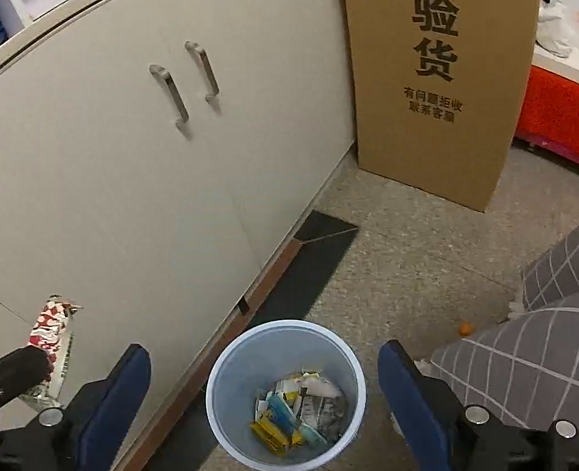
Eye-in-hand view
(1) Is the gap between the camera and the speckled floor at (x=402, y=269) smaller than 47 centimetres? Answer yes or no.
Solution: No
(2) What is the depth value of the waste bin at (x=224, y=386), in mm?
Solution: 539 millimetres, roughly.
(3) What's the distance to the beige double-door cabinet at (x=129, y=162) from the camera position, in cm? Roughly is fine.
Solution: The depth is 42 centimetres.
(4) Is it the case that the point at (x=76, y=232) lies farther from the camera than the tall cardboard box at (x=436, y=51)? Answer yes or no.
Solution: No
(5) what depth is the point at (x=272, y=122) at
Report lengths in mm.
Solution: I'd estimate 664 millimetres.
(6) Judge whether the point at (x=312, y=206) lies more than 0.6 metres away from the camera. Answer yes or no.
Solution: Yes
